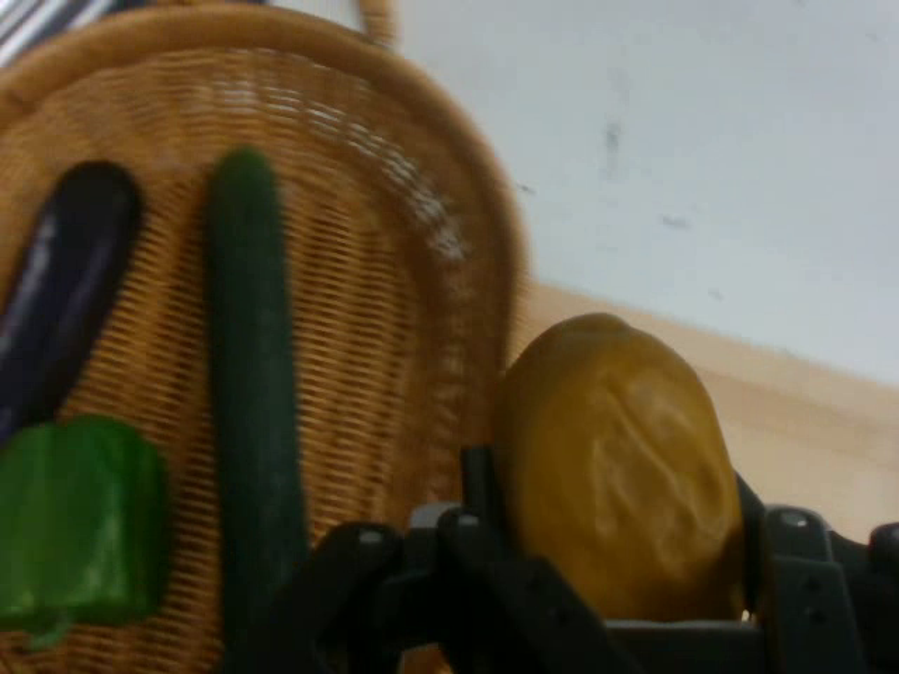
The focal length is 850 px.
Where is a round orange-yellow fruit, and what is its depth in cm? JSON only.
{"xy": [618, 465], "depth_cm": 14.5}
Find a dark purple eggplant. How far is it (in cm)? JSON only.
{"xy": [63, 288], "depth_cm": 38.1}
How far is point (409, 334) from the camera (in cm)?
41.5
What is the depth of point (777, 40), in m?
0.505
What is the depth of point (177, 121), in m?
0.431
